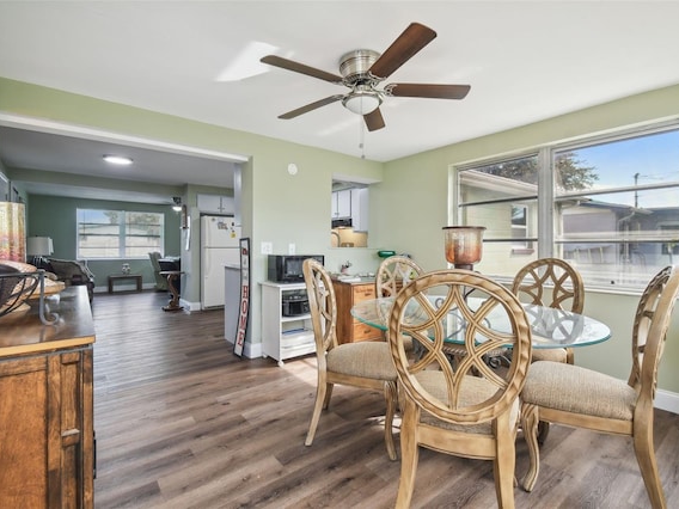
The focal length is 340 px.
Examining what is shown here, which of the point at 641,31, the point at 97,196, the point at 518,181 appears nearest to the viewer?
the point at 641,31

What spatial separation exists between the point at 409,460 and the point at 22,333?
145cm

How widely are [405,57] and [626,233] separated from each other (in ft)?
8.00

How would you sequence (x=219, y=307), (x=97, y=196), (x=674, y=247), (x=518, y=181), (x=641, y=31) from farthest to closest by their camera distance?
(x=97, y=196) > (x=219, y=307) > (x=518, y=181) > (x=674, y=247) > (x=641, y=31)

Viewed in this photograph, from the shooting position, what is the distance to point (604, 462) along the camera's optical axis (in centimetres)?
186

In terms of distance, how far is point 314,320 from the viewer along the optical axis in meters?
2.04

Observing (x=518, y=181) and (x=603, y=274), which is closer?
(x=603, y=274)

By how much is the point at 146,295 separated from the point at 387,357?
783cm

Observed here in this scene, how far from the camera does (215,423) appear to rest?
2.27m

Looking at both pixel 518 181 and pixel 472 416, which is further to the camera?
pixel 518 181

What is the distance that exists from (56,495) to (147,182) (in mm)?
6942

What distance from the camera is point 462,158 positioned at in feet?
12.5

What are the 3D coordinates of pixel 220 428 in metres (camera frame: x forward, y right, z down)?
(2.21, -0.77, 1.13)

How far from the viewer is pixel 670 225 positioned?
2547 mm

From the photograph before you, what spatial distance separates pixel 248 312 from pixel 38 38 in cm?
266

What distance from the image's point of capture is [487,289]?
43.9 inches

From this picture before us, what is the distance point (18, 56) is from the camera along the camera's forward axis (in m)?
2.19

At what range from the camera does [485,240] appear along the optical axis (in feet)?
12.3

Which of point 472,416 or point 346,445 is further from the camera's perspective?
point 346,445

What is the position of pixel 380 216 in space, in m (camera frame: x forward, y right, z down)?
(4.77, 0.58, -0.53)

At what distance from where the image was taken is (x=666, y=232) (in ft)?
8.39

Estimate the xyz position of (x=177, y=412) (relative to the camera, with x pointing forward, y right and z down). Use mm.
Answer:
(2423, -1158, 1131)

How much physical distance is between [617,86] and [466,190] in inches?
63.8
